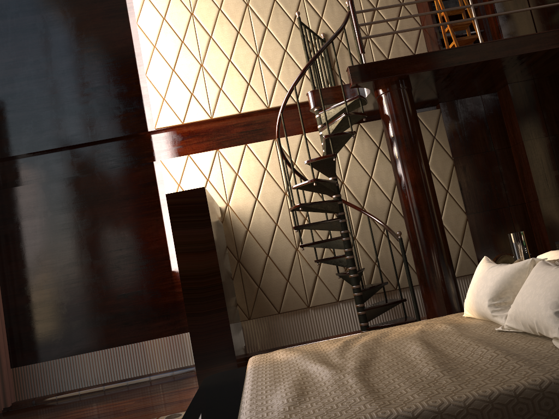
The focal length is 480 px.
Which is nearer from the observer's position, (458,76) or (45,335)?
(458,76)

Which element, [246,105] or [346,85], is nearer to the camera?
[346,85]

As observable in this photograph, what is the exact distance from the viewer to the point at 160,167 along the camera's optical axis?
501 centimetres

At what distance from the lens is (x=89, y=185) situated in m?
4.96

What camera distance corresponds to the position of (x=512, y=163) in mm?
5087

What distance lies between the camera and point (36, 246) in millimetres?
4867

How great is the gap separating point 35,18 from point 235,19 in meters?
2.13

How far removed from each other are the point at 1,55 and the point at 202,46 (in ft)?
6.93

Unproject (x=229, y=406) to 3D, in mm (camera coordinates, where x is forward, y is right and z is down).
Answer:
(1951, -204, 795)

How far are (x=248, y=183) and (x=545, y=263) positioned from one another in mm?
3332

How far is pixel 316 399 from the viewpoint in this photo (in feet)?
5.35

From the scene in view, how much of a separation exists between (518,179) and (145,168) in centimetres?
389

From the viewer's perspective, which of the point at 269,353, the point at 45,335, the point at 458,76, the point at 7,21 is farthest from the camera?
the point at 7,21

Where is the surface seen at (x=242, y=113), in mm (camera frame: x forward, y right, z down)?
(5088, -393, -1013)

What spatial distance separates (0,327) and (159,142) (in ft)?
7.73

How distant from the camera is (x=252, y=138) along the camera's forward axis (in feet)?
16.9

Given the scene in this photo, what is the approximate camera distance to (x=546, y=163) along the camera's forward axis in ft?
15.9

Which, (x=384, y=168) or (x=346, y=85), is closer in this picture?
(x=346, y=85)

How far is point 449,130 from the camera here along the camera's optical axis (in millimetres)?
5110

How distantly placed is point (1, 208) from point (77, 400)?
2.06m

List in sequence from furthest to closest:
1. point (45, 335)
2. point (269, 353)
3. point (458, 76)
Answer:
point (45, 335)
point (458, 76)
point (269, 353)

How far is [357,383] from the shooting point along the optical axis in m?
1.67

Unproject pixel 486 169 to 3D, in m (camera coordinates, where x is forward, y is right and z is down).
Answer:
(5.06, 2.16, -0.42)
